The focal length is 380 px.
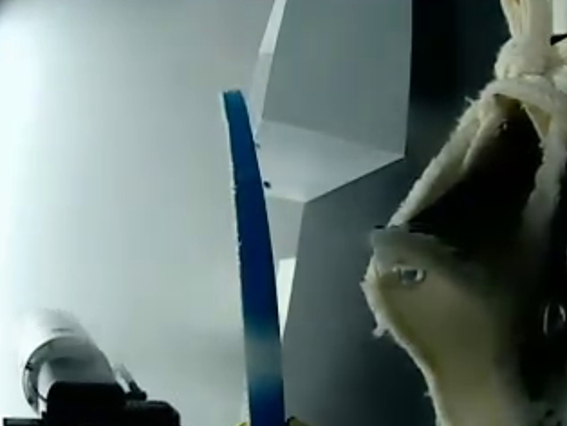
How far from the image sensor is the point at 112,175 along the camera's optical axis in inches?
58.73

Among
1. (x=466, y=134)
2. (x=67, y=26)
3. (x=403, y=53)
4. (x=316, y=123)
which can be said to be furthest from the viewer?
(x=67, y=26)

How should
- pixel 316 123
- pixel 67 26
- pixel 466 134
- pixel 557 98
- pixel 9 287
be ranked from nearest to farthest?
1. pixel 557 98
2. pixel 466 134
3. pixel 316 123
4. pixel 9 287
5. pixel 67 26

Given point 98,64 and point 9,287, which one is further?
point 98,64

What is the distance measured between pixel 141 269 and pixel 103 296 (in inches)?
7.98

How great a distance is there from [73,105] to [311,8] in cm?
151.8

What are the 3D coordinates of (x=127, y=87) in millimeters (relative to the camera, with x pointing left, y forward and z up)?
(674, 1535, 582)

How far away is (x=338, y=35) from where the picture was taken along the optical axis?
0.355m

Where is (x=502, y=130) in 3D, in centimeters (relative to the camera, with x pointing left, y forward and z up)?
(-7.1, 10.9, 3.0)

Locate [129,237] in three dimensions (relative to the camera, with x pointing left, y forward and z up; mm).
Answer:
(633, 1481, -83)

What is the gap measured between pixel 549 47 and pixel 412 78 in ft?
0.906

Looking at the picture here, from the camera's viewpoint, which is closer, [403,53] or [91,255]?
[403,53]

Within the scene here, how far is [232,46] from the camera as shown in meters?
1.609

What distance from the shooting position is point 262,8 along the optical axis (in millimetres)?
1630

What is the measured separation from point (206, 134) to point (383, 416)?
4.735 feet

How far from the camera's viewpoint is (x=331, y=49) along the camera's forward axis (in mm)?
352

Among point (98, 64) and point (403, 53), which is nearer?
point (403, 53)

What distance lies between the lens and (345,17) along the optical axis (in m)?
0.360

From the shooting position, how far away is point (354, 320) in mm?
391

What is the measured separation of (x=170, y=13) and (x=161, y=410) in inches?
70.47

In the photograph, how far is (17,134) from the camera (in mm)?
1432

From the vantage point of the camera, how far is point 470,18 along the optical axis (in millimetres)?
267

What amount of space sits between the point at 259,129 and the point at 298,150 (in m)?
0.065
